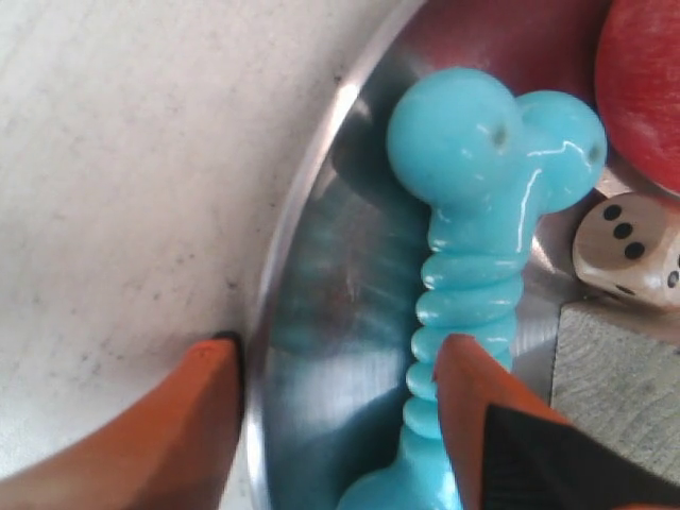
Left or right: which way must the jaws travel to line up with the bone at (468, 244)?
right
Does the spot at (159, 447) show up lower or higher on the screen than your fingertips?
lower
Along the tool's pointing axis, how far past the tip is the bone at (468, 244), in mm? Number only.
7
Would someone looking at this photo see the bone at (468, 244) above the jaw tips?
yes
